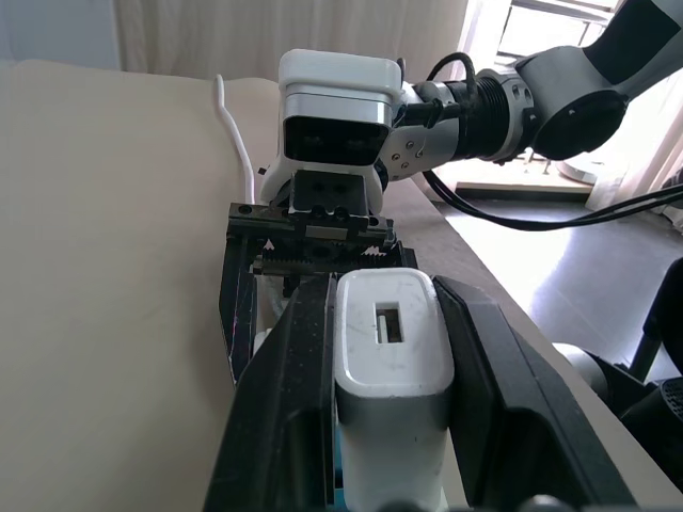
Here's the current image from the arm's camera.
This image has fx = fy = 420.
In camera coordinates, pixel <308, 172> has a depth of 7.9 in.
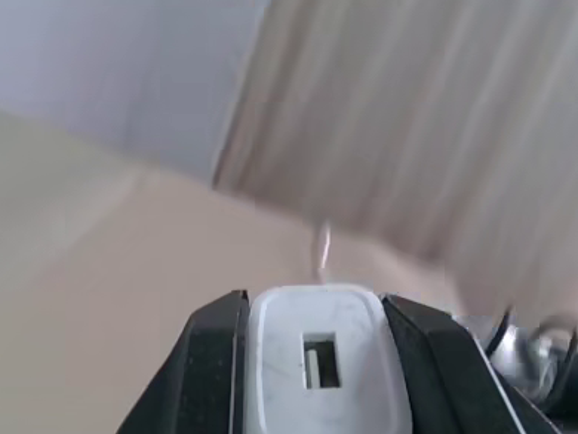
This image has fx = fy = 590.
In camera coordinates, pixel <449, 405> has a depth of 2.6 in.
